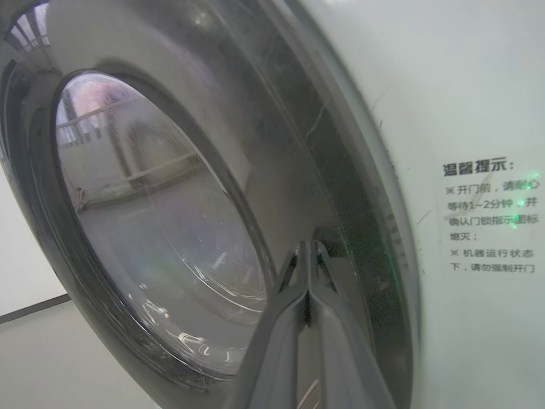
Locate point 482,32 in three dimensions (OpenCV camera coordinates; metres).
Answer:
(0.065, -0.054, 0.079)

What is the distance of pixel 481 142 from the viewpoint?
8.3 centimetres

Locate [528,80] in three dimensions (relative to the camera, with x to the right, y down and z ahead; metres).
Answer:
(0.079, -0.038, 0.077)

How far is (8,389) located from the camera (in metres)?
0.909

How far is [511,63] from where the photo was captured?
0.255 ft

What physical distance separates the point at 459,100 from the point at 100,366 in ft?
3.787

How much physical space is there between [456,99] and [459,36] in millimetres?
20

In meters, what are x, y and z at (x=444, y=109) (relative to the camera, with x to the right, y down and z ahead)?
(0.058, -0.032, 0.089)

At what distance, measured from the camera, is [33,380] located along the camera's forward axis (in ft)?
3.072

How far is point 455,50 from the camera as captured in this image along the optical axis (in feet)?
0.283

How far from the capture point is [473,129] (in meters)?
0.085

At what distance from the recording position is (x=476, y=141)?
0.084 metres

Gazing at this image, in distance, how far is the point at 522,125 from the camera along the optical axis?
0.263 ft

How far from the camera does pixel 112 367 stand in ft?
2.883
